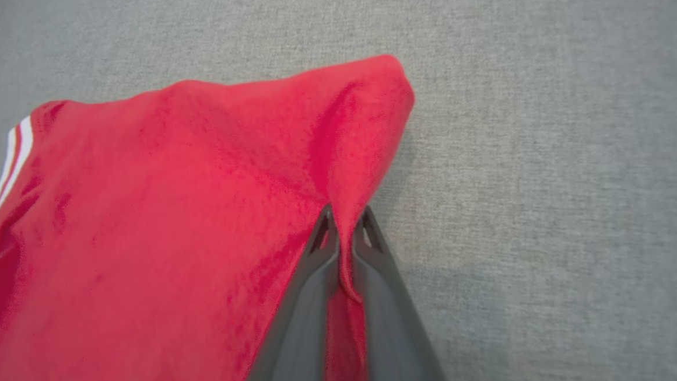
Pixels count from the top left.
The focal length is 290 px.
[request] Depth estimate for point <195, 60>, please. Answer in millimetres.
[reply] It's about 158mm away.
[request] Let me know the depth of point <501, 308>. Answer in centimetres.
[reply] About 10cm.
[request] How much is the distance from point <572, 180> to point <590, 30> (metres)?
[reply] Approximately 0.07m.
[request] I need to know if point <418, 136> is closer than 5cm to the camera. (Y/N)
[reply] N
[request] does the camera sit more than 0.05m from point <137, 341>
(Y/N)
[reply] Y
